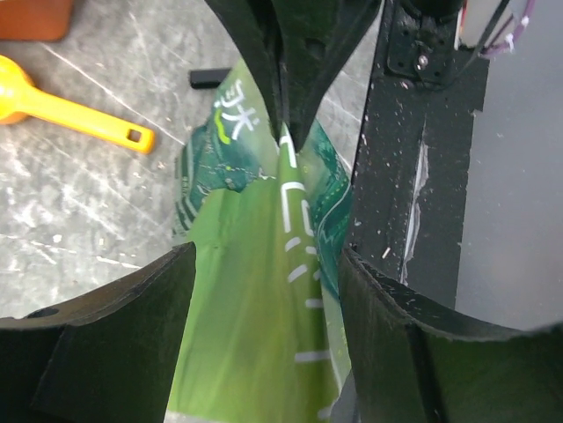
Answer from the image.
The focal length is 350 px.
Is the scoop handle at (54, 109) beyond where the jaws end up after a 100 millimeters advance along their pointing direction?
Yes.
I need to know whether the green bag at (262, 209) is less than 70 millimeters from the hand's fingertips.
Yes.
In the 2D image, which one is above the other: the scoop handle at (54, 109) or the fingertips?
The scoop handle at (54, 109).
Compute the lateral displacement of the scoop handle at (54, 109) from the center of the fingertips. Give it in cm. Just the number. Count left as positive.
19.6
